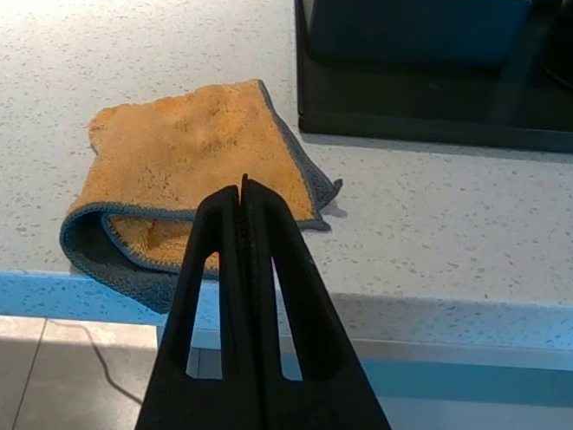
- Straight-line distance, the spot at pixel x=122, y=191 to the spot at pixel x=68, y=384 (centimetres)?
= 100.1
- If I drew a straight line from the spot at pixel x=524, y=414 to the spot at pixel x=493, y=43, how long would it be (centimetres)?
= 101.5
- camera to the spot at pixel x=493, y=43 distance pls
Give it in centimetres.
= 47.0
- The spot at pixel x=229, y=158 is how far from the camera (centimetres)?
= 34.2
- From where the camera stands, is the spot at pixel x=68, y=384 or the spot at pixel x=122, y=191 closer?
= spot at pixel x=122, y=191
